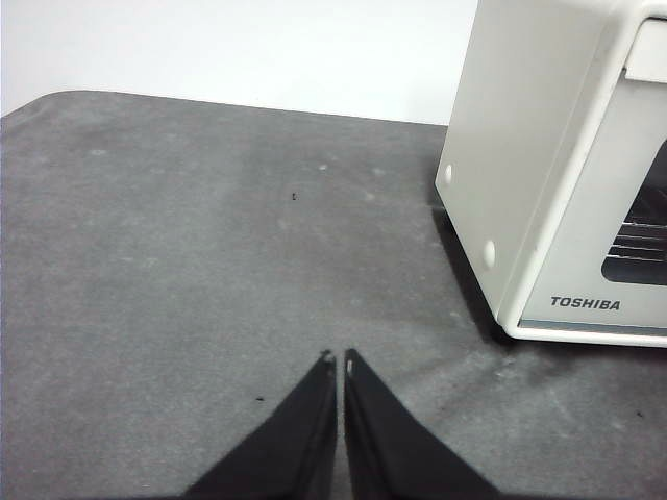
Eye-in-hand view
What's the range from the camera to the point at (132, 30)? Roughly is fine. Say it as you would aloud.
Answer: six hundred eighteen millimetres
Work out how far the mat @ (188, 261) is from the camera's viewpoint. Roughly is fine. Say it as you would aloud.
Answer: three hundred fifty-one millimetres
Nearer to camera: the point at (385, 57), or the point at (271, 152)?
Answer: the point at (271, 152)
